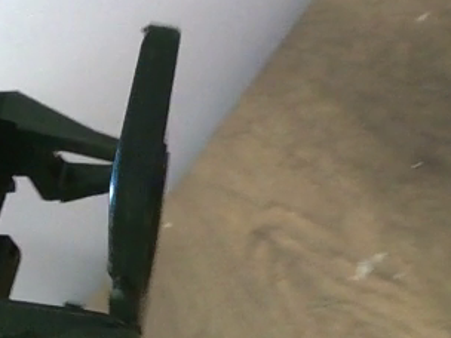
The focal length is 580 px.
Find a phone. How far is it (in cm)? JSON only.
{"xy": [141, 154], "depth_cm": 17.7}
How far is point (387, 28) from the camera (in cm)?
56.9
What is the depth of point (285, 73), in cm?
68.1
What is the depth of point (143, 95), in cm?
18.4
